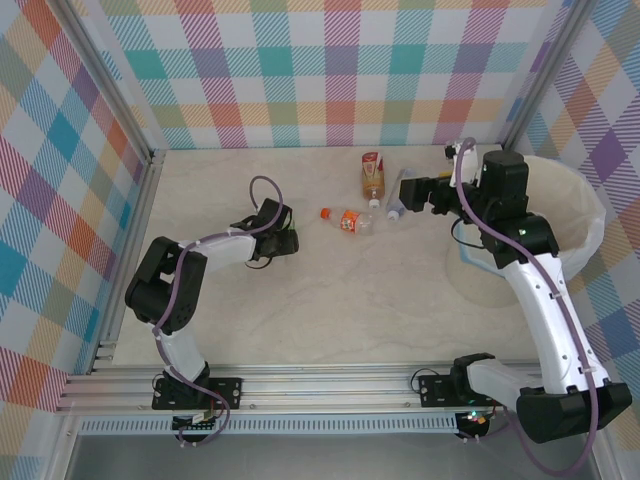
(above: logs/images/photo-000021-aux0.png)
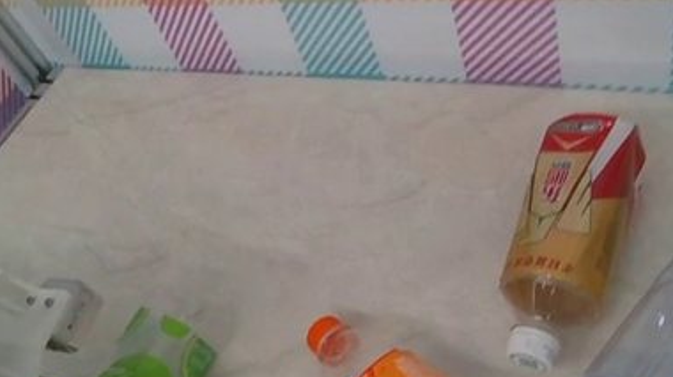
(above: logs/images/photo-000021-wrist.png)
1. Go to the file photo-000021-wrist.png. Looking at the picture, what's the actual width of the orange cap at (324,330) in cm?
3.3 centimetres
